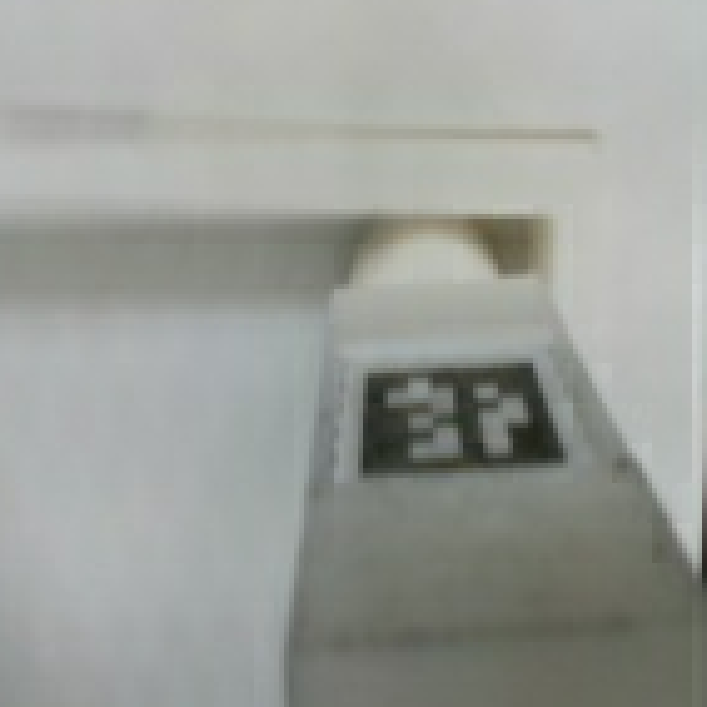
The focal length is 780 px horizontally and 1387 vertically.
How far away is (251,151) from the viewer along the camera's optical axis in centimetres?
12.2

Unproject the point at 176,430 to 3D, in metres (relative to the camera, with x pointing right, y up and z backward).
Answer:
(-0.034, -0.009, -0.158)

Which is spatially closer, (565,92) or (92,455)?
(565,92)

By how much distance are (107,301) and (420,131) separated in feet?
0.221

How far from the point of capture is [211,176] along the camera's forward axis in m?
0.122

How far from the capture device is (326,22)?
0.386 ft

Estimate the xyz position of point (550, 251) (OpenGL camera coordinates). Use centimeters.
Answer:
(3.1, 0.9, -12.2)

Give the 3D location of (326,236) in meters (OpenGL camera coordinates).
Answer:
(-0.005, 0.012, -0.150)

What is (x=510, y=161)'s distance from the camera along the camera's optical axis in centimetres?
12.0

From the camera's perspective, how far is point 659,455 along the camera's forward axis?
0.412 feet

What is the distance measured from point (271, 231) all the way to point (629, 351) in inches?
2.63

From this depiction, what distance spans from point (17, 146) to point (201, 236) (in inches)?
1.42

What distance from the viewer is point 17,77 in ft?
0.396

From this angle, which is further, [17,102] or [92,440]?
[92,440]

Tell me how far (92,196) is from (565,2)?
0.239 ft

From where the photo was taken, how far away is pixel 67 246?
0.153m

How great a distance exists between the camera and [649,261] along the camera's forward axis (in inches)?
4.75

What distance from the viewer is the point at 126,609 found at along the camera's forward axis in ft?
0.540

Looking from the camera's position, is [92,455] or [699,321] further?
[92,455]

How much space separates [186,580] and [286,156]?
6.4 cm

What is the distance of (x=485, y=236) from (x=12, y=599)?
0.345 ft
